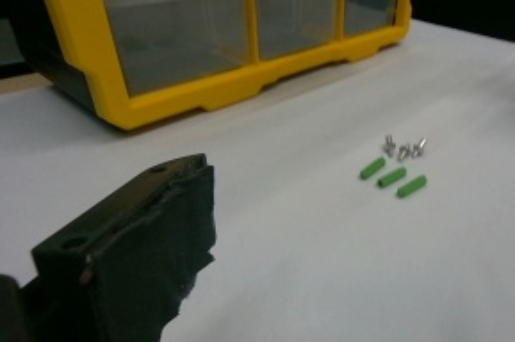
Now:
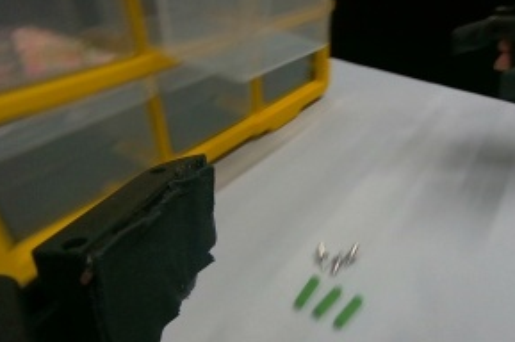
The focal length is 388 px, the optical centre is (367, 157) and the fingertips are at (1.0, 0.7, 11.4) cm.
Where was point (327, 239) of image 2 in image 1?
[397, 135]
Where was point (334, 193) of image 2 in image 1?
[406, 107]
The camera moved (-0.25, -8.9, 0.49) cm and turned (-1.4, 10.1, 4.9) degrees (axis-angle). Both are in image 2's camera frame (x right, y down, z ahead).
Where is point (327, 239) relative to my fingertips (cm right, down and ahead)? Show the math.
In image 1: (397, 135)
Lens distortion: small
With the camera's turn undone = (397, 135) rotated by (1.4, -10.1, -4.9) degrees = (326, 126)
Disparity in y = 126 - 239 = -113 px
Pixels from centre = 126 - 157 = -31 px
Depth = (focal length * move down - pixels from centre * move ahead) / disparity = (388 * (-8.9) - (-31) * 0.49) / (-113) = (-3453.2 - (-15.19)) / (-113) = -3438.01 / (-113) = 30.4 cm
Right of the camera = (x - centre x) * depth / focal length = (327 - 367) * 30.4 / 388 = -3.1 cm
Down from the camera = (y - centre y) * depth / focal length = (239 - 157) * 30.4 / 388 = 6.4 cm
From the fingertips = (right, down, depth) - fingertips = (-3.1, 6.4, 30.4) - (1.0, 0.7, 11.4) = (-4.1, 5.7, 19.0) cm
Is that point where the fingertips would close? no
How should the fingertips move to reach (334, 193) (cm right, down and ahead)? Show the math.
In image 1: (406, 107)
Lens distortion: small
With the camera's turn undone = (406, 107) rotated by (1.4, -10.1, -4.9) degrees = (333, 97)
Disparity in y = 97 - 193 = -96 px
Pixels from centre = 97 - 157 = -60 px
Depth = (focal length * move down - pixels from centre * move ahead) / disparity = (388 * (-8.9) - (-60) * 0.49) / (-96) = (-3453.2 - (-29.4)) / (-96) = -3423.8 / (-96) = 35.7 cm
Right of the camera = (x - centre x) * depth / focal length = (334 - 367) * 35.7 / 388 = -3.0 cm
Down from the camera = (y - centre y) * depth / focal length = (193 - 157) * 35.7 / 388 = 3.3 cm
From the fingertips = (right, down, depth) - fingertips = (-3.0, 3.3, 35.7) - (1.0, 0.7, 11.4) = (-4.0, 2.6, 24.3) cm
Is that point where the fingertips would close? no
